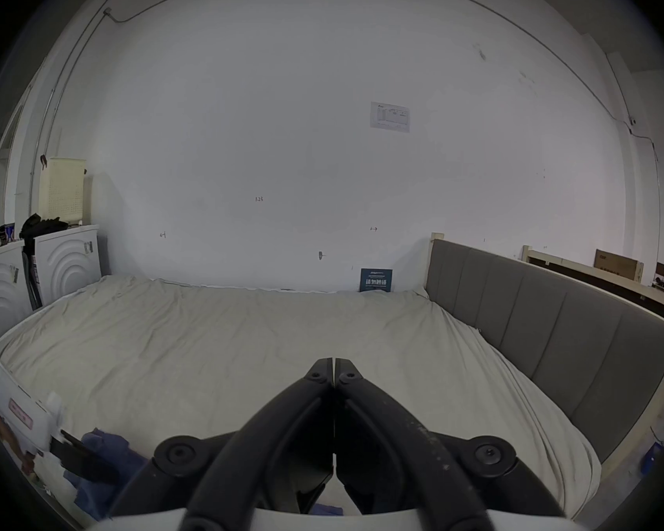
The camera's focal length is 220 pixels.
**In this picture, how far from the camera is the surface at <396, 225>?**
approximately 115.0 cm

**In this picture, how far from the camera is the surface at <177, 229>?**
approximately 109.3 cm

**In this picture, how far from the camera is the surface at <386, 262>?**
approximately 119.1 cm

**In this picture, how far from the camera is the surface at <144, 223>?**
approximately 107.0 cm

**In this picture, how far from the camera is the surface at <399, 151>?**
approximately 106.1 cm

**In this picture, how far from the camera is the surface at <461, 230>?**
approximately 116.6 cm

